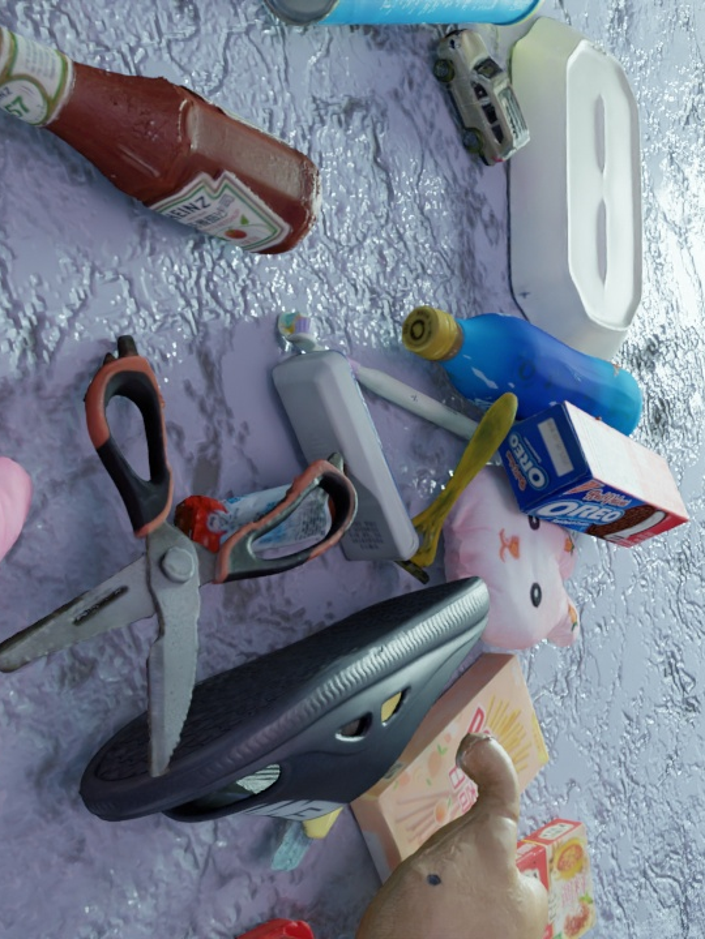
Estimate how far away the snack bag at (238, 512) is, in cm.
61.8
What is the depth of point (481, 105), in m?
0.791
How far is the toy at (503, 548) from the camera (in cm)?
79.4
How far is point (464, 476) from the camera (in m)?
0.711
